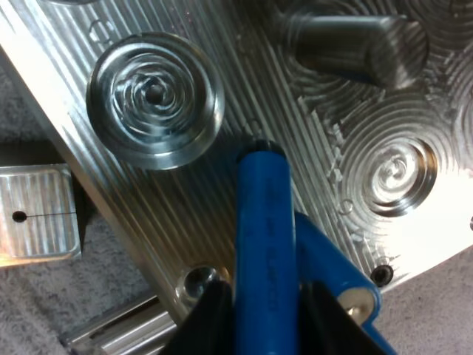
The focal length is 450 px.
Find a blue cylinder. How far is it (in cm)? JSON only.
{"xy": [267, 288], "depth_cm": 10.2}
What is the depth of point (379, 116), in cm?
15.8
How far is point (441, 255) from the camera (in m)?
0.19
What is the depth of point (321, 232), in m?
0.15
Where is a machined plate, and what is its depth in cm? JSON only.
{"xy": [381, 158], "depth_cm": 16.5}
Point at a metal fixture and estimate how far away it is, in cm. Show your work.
Position in the image: (155, 90)
Edges: (86, 101), (223, 101)
Apparent span = 223 − 86 = 137 px
True span ≈ 4.1 cm
Depth = focal length × true span ÷ apparent span = 450 × 4.1 ÷ 137 = 13.5 cm
